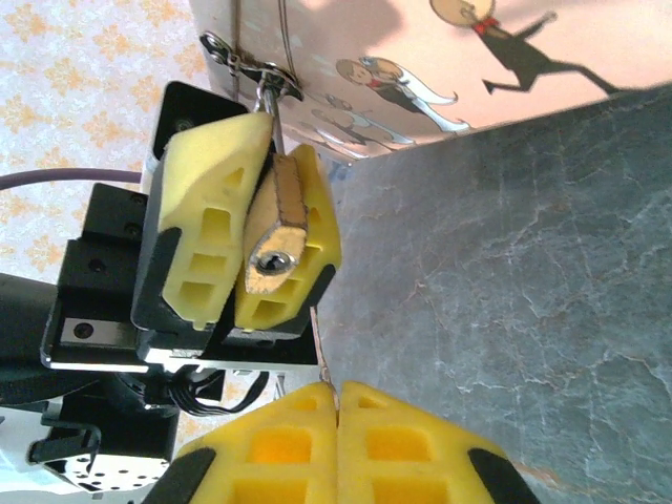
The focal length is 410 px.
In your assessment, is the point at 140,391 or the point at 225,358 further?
the point at 140,391

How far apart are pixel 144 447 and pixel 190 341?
0.139m

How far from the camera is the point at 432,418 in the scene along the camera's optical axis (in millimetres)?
73

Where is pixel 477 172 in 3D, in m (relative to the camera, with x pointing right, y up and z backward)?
(0.069, 0.038, -0.205)

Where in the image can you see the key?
(320,350)

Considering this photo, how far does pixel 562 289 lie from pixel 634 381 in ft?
0.123

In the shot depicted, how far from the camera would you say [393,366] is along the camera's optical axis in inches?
10.80

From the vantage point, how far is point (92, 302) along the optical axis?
0.487 feet

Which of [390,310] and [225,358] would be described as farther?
[390,310]

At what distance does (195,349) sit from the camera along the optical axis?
138 mm

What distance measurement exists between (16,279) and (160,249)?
0.138m

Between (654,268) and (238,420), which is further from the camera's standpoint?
(654,268)

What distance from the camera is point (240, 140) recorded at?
10.7 centimetres

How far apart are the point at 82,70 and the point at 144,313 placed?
0.709 metres

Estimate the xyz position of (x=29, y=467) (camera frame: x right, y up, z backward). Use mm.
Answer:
(-177, -125, -232)

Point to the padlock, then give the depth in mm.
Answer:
(275, 236), 101 mm

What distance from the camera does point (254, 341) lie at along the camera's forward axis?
5.95 inches

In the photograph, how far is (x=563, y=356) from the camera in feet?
0.460

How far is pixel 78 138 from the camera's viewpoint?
2.164 feet
